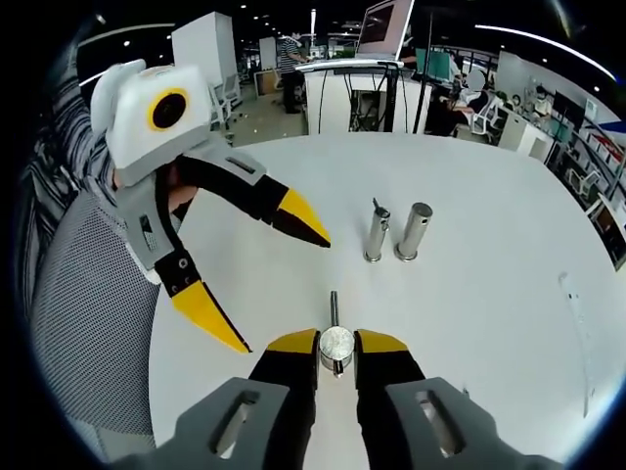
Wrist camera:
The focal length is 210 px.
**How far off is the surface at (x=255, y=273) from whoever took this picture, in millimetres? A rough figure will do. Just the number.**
202

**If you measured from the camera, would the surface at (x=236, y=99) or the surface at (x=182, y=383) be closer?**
surface at (x=182, y=383)

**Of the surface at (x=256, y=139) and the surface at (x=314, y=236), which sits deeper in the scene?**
surface at (x=256, y=139)

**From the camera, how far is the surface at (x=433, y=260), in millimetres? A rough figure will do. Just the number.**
204

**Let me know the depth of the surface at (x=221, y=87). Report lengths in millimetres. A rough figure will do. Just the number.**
2278

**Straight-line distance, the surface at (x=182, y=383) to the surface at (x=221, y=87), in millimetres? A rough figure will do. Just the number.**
3642

